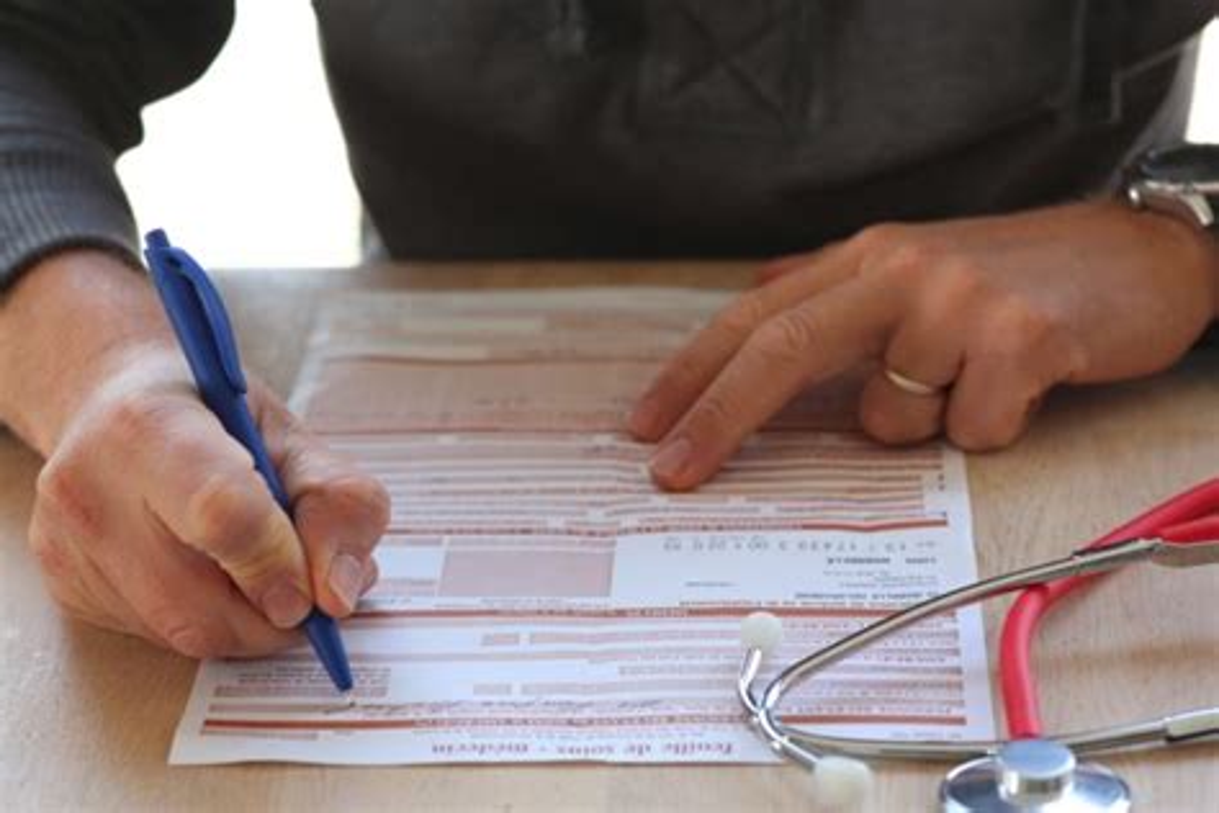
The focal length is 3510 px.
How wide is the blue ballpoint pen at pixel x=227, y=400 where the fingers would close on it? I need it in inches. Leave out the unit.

0.4

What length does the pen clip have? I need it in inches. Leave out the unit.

1.8

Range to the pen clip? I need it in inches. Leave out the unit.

35.3

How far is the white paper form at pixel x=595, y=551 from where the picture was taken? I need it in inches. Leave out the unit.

38.0

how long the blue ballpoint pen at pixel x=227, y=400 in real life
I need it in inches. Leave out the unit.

5.0

